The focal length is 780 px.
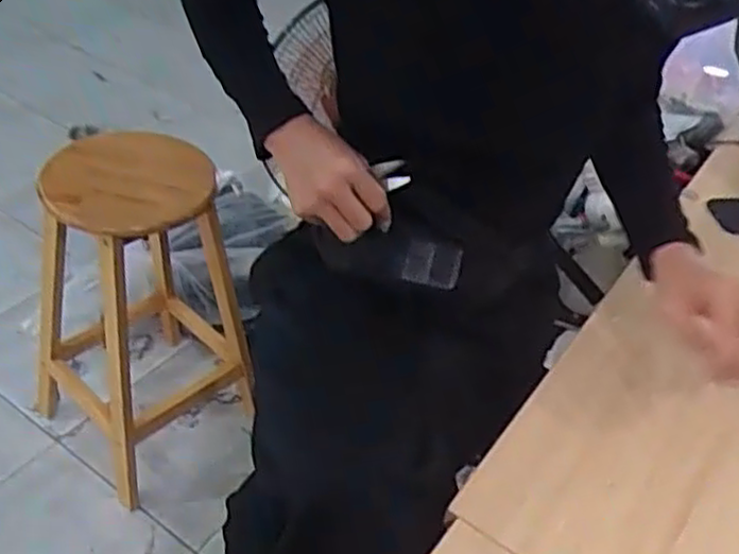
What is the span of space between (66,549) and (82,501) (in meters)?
0.09

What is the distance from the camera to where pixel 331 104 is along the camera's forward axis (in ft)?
4.55

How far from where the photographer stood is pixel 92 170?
1.25 meters

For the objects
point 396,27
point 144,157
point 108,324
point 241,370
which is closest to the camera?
point 396,27

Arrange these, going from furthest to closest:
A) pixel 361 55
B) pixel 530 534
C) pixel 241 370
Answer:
pixel 241 370 > pixel 361 55 > pixel 530 534

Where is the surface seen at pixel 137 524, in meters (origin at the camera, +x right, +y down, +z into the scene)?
(-0.425, 0.454, 1.421)

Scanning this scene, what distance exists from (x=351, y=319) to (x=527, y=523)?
298 millimetres

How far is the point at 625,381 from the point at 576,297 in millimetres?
511

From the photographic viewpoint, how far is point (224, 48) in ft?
2.83

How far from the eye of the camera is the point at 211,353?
1.66 metres

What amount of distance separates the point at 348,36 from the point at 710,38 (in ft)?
3.25

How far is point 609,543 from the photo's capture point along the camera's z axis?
68.6 cm

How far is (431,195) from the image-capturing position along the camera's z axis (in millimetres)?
814

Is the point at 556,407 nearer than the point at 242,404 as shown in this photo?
Yes

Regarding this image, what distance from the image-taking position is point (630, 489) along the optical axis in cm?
74.2

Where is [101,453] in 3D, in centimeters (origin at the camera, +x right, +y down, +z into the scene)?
(-50.9, 33.6, 147.3)

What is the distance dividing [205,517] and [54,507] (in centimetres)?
27.2

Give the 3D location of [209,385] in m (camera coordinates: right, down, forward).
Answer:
(-0.321, 0.218, 1.556)

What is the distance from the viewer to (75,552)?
1.37 metres

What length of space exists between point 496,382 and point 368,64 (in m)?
0.47

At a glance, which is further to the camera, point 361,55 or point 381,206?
point 361,55

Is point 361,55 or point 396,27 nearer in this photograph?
point 396,27

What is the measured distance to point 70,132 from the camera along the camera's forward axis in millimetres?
2114
